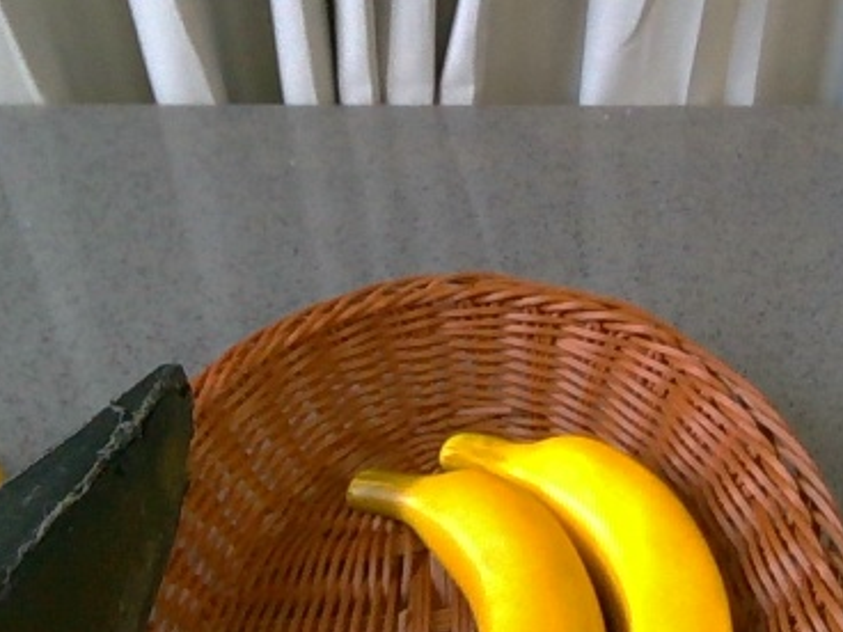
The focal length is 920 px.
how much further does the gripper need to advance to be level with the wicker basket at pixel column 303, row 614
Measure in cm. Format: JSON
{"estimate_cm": 12.4}
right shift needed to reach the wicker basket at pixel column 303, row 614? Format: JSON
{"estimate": false}
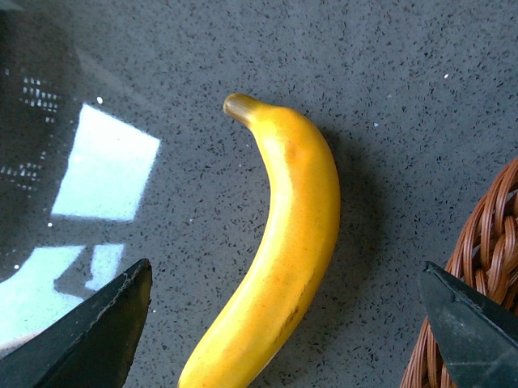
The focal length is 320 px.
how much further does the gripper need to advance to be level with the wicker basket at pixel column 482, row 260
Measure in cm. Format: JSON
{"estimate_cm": 1.6}
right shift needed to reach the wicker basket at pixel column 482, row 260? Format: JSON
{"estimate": true}
